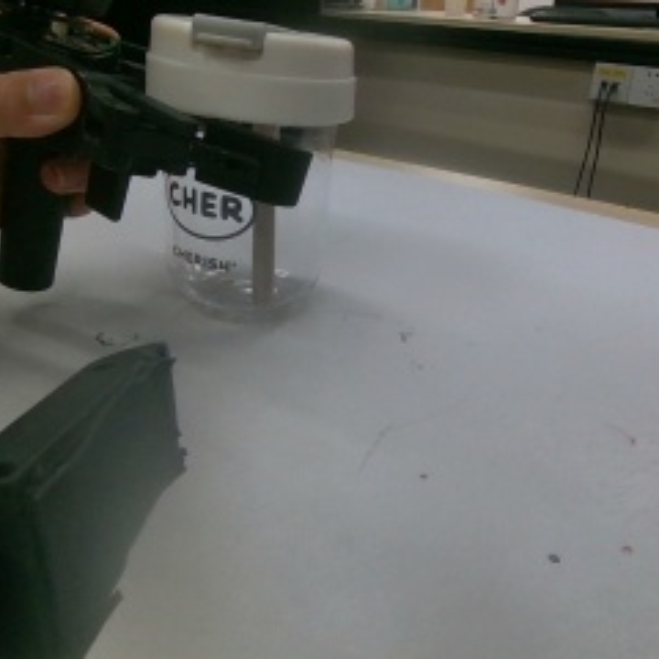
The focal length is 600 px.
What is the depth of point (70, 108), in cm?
19.1
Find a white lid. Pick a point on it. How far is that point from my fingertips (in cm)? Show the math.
Where the fingertips would meet: at (433, 363), depth ≈ 11.2 cm
White lid: at (243, 72), depth ≈ 21.1 cm
Forward = object depth − fingertip depth = 21.1 − 11.2 = 9.9 cm
Right of the fingertips ≈ -6.0 cm
Down from the fingertips ≈ -9.7 cm
Straight-line distance = √(forward² + right² + down²) = √(9.9² + (-6.0)² + (-9.7)²) = 15.1 cm
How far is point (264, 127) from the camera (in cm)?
22.3
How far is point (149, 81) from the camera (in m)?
0.213
